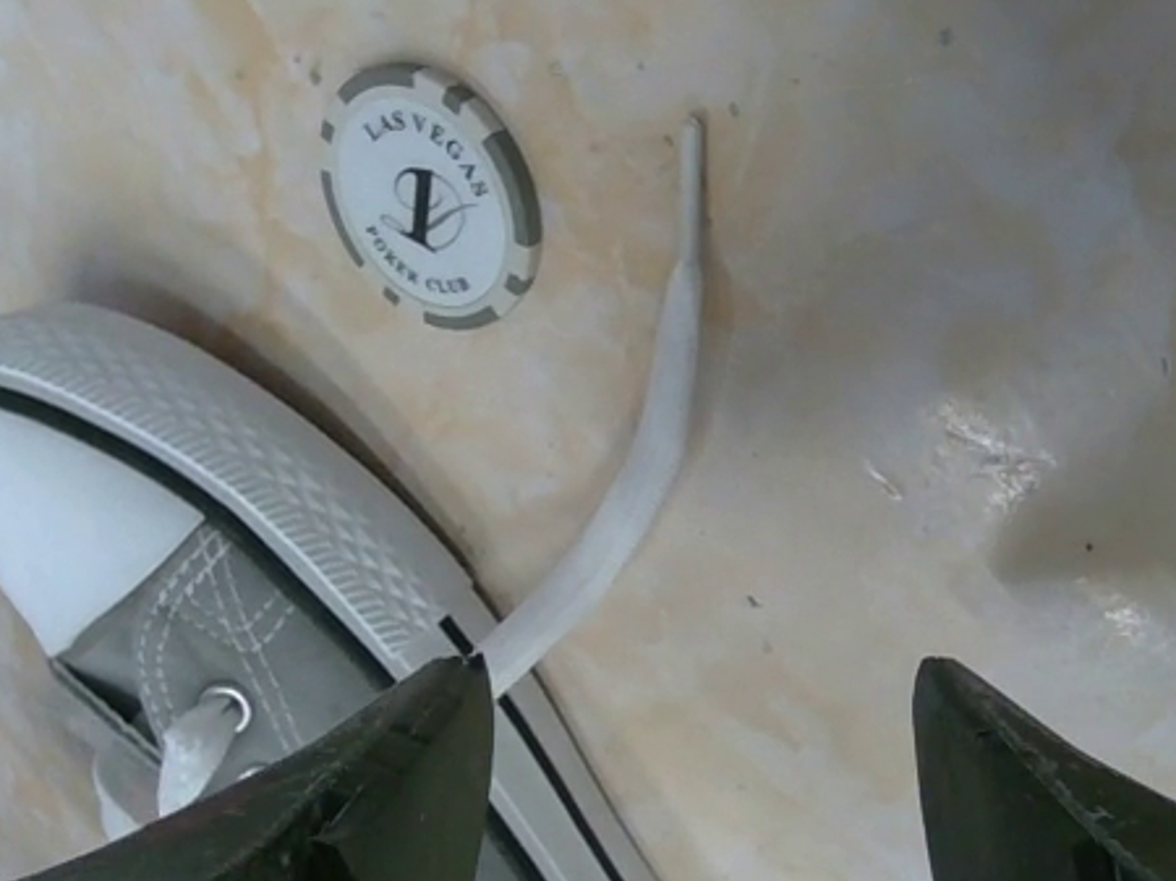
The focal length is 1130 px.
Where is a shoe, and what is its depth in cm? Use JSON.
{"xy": [228, 581], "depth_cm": 19.3}
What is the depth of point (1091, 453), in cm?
14.1
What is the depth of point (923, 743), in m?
0.143
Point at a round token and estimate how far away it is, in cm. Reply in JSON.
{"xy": [427, 176], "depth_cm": 16.5}
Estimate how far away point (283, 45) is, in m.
0.169
